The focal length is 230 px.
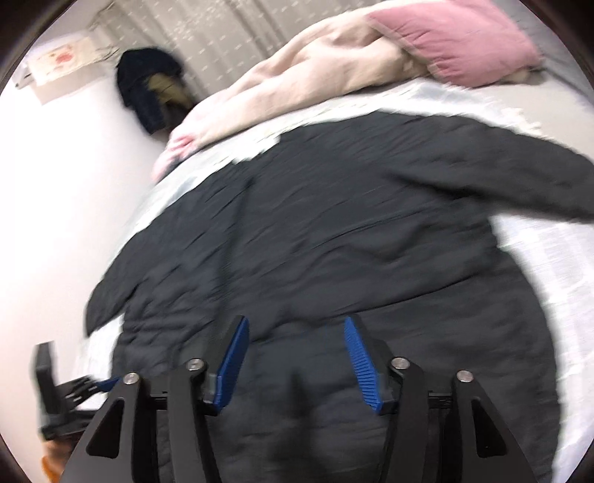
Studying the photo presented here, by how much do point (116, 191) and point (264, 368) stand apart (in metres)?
1.68

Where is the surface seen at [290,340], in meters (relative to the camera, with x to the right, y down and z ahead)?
(-0.007, 0.070, 0.185)

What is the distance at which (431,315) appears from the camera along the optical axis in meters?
0.14

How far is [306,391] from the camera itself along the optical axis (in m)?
0.15

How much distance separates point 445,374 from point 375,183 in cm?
20.5

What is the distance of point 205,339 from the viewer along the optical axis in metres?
0.22

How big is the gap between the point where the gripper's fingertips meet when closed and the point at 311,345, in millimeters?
57

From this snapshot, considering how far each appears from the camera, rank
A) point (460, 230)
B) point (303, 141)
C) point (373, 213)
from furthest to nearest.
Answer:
point (303, 141), point (373, 213), point (460, 230)

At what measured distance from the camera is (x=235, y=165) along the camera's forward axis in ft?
1.47

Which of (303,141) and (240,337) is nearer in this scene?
(240,337)

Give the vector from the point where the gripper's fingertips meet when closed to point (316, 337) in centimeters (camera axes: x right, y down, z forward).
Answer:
(1.3, 2.7, 4.7)

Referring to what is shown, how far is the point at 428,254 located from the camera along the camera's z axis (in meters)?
0.17

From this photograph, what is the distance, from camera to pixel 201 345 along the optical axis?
8.48 inches

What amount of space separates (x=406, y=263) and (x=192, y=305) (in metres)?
0.24

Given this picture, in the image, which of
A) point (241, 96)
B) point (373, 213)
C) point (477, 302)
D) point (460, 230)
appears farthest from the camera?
point (241, 96)

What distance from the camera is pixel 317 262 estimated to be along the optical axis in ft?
0.71

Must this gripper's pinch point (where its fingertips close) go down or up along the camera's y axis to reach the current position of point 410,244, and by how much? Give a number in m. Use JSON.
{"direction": "up", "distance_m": 0.049}

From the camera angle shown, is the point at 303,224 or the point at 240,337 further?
the point at 303,224

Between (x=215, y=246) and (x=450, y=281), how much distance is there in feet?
0.93

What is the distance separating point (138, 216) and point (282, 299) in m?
0.69

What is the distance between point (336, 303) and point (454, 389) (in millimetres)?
132

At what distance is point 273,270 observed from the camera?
23.6cm

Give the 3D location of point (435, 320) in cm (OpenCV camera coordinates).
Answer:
(9.8, 4.4, 13.8)

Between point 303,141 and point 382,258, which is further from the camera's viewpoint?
point 303,141

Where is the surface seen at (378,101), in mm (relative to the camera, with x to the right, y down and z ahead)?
(187, -362, 415)

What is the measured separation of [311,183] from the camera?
11.54 inches

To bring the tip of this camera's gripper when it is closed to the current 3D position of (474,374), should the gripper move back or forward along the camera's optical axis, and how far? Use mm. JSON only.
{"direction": "back", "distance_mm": 27}
